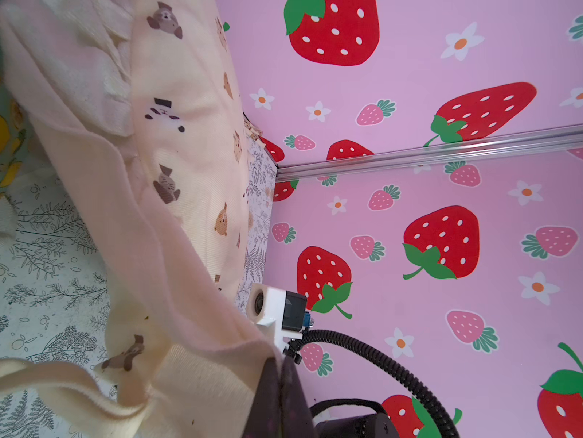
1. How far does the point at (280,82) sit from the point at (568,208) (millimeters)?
About 688 mm apart.
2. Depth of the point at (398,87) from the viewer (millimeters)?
Somewhere near 549 mm.
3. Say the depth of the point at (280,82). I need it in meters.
Around 0.572 m.
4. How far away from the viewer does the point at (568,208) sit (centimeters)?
The depth is 55.7 cm.
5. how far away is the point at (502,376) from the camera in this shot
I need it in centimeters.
Roughly 49.8 cm from the viewpoint.
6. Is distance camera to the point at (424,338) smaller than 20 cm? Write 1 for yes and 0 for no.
0
